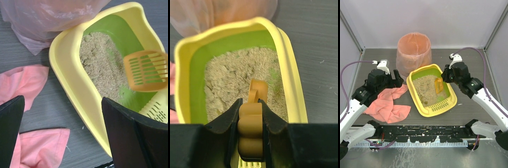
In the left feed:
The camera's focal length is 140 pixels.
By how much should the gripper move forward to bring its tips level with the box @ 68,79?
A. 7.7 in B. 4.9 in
B
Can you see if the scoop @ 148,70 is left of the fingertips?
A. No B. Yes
A
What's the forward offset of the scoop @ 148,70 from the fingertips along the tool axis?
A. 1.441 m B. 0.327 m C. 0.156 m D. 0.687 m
C
